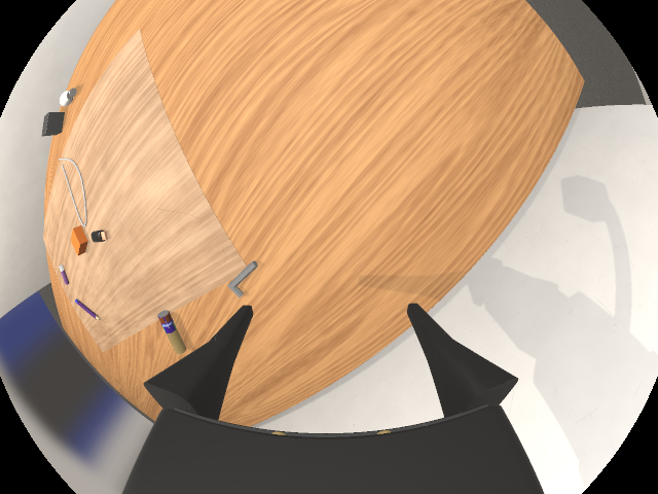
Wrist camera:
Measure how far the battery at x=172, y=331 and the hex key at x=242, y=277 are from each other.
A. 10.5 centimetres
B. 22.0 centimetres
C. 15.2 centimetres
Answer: C. 15.2 centimetres
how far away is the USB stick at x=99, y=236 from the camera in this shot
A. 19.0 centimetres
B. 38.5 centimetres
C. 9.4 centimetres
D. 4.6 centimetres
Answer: A. 19.0 centimetres
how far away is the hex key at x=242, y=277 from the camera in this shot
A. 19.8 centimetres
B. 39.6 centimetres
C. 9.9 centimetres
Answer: A. 19.8 centimetres
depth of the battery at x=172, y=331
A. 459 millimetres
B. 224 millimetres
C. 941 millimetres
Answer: B. 224 millimetres
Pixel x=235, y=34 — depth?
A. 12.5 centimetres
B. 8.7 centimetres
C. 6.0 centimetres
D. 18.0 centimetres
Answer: A. 12.5 centimetres
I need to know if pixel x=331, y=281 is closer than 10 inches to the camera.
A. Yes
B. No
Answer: A. Yes
